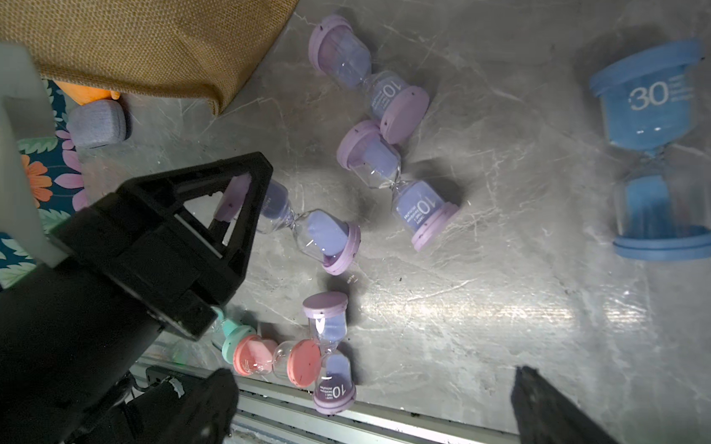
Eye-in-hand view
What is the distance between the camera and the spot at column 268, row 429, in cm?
approximately 38.5 cm
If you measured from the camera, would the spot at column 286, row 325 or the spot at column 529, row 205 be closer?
the spot at column 529, row 205
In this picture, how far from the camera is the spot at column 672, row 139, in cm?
approximately 14.0 cm
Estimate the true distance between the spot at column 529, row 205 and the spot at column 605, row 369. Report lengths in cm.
approximately 11.6 cm
